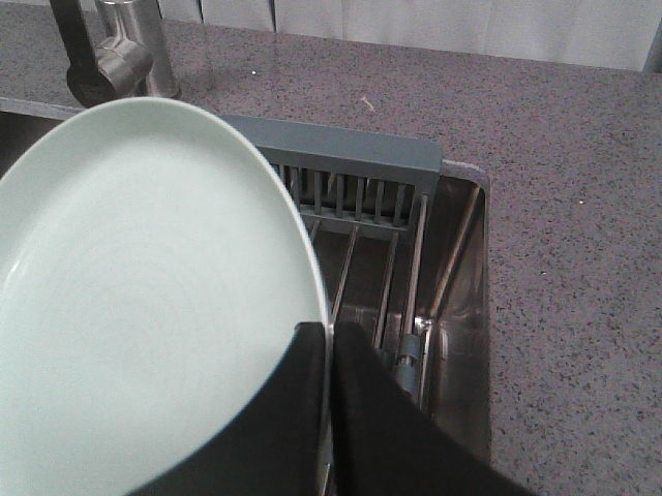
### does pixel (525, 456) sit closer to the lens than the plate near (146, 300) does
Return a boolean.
false

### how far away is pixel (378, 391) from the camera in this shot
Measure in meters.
0.086m

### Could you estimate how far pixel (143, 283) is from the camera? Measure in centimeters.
18.1cm

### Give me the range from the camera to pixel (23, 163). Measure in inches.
7.9in

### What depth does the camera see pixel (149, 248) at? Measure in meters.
0.183m

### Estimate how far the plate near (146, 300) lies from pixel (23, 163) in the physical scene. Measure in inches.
3.1in

